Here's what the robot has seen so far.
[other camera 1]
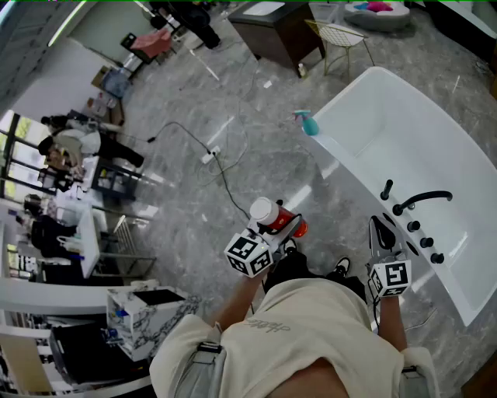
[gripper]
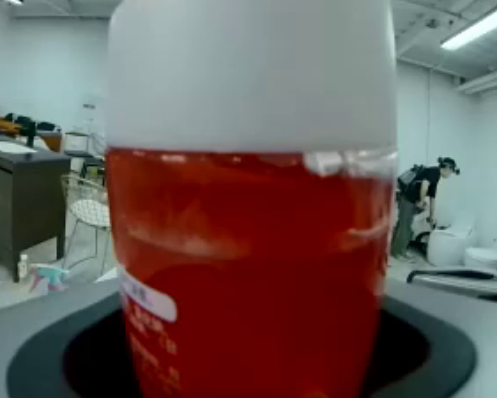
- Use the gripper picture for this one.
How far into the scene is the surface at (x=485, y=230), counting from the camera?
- 2.95 m
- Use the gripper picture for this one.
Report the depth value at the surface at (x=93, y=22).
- 3.50 m
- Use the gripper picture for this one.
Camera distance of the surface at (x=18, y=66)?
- 3.63 m
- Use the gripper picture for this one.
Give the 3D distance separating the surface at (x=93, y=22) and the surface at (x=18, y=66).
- 1.78 m
